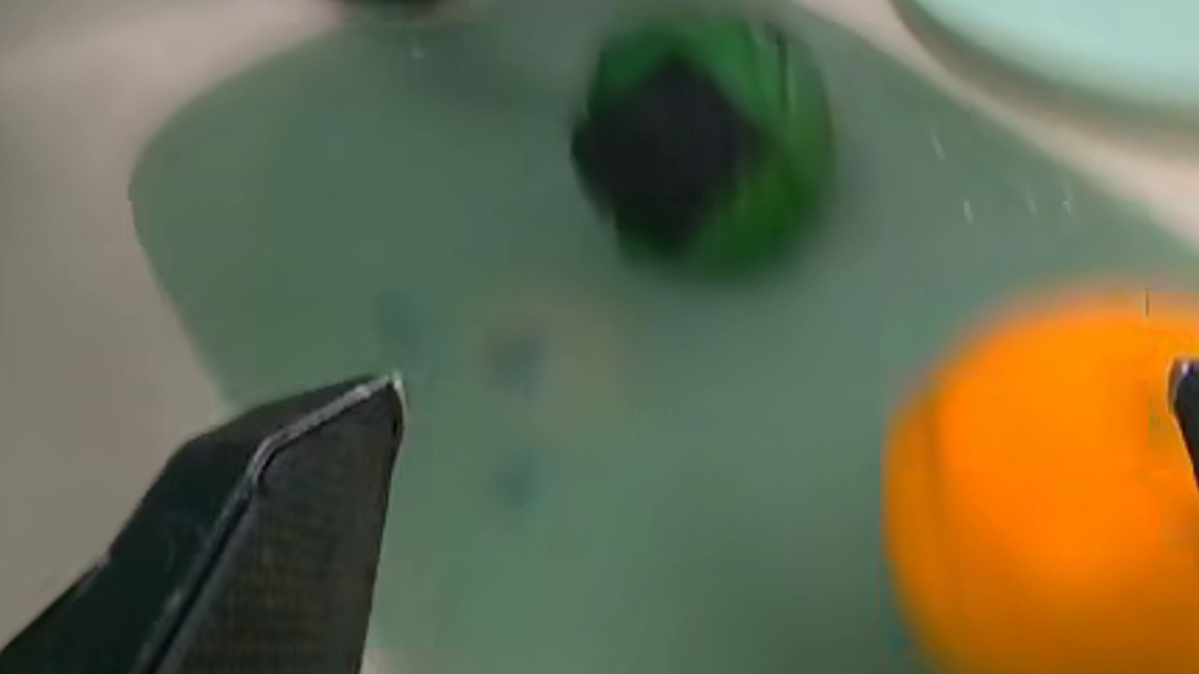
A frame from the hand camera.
Assuming the orange ball at <1052, 552> and the green ball at <705, 155> were identical in real size, which would cover more pixels, the orange ball at <1052, 552> or the green ball at <705, 155>? -> The orange ball.
To decrease the gap between the green ball at <705, 155> and the orange ball at <1052, 552> by moving only the green ball at <705, 155>, do I sweep it left or right in the image? -> Right.
Project the centers of the orange ball at <1052, 552> and the green ball at <705, 155> onto the image's horizontal axis. Which end of the resulting interval, right or left, comes from the orange ball at <1052, 552>? -> Right.
First claim: the green ball at <705, 155> is nearer the camera than the orange ball at <1052, 552>. Second claim: the orange ball at <1052, 552> is nearer the camera than the green ball at <705, 155>. Which is true, the second claim or the first claim? -> The second claim.
If the photo is rotated 90 degrees clockwise, which ends up farther right: the green ball at <705, 155> or the orange ball at <1052, 552>? -> The green ball.
With pixel rows counted downward from the top edge, which has the smaller row number, the orange ball at <1052, 552> or the green ball at <705, 155>? -> The green ball.
